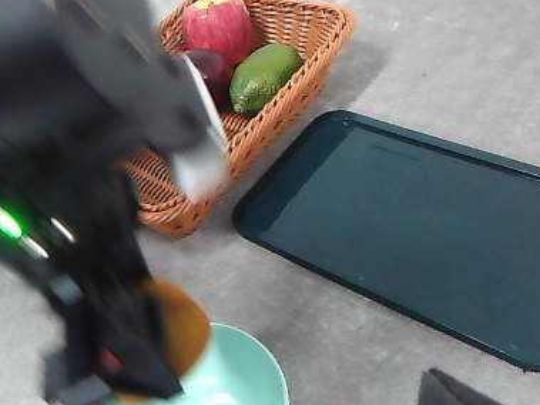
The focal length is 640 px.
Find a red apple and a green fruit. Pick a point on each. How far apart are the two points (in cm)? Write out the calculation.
Red apple: pixel (217, 20), depth ~ 61.5 cm
Green fruit: pixel (271, 66), depth ~ 57.1 cm
Gap in the image plane ~ 7.2 cm
Depth gap = 61.5 - 57.1 = 4.4 cm
Distance = sqrt(gap in the image plane**2 + depth gap**2) = sqrt(7.2**2 + 4.4**2) = 8.4 cm
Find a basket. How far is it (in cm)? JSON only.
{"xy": [315, 27], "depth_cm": 61.3}
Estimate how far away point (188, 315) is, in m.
0.332
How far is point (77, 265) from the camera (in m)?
0.262
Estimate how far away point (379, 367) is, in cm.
43.2
